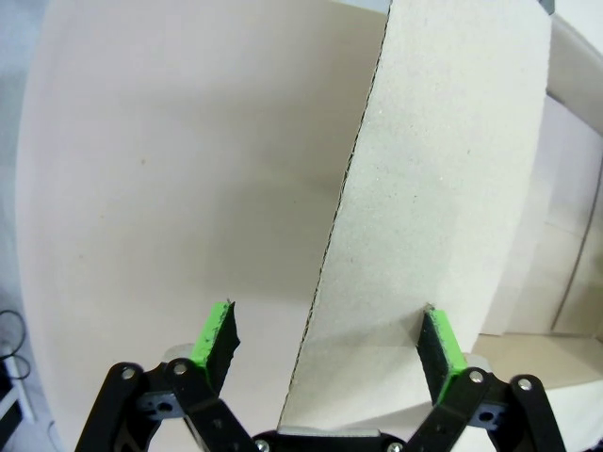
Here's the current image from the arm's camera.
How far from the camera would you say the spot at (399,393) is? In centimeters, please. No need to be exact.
15 centimeters.
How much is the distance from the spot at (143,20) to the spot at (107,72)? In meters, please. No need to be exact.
0.05 meters.
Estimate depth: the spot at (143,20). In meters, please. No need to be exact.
0.22 meters.
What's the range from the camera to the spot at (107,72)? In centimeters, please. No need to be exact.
22 centimeters.
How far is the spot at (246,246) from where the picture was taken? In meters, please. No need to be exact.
0.26 meters.
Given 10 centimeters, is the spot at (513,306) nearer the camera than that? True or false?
False.
